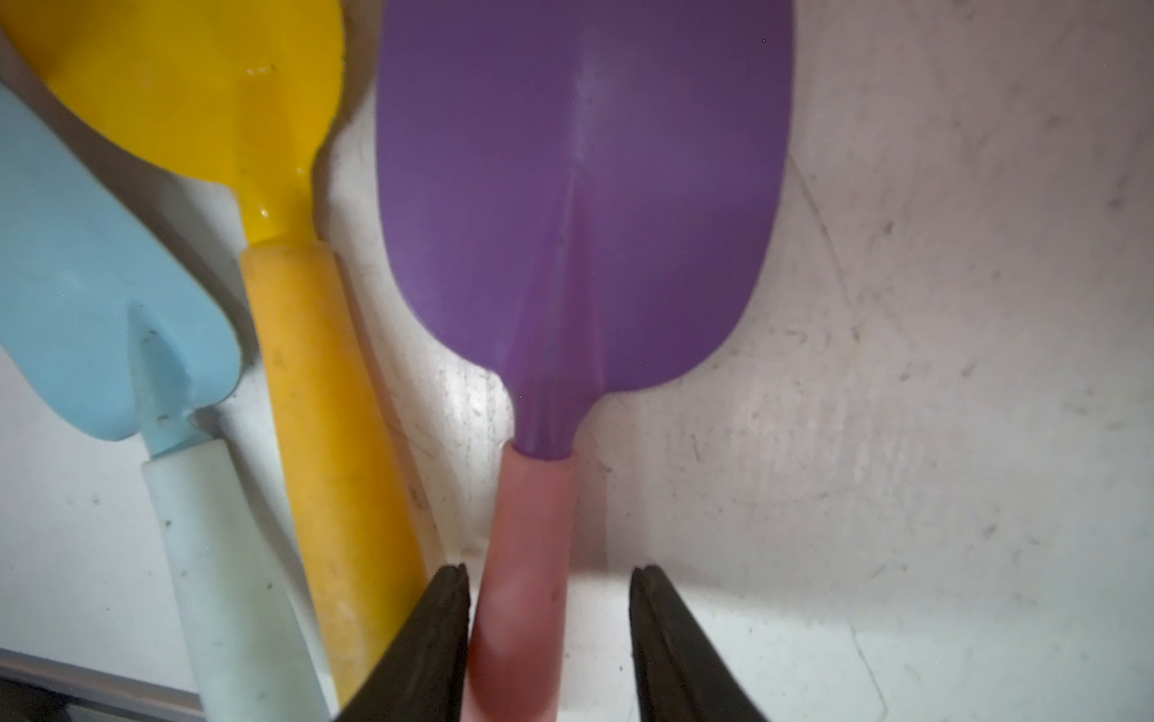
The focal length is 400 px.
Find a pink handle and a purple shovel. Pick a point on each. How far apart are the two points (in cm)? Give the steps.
Pink handle: pixel (525, 562), depth ~ 8.2 cm
Purple shovel: pixel (580, 187), depth ~ 7.5 cm
Gap in the image plane ~ 6.9 cm
Depth gap = 8.2 - 7.5 = 0.7 cm
Distance = sqrt(gap in the image plane**2 + depth gap**2) = sqrt(6.9**2 + 0.7**2) = 6.9 cm
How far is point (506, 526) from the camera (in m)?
0.084
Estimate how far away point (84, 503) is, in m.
0.139
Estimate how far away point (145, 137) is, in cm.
8.4
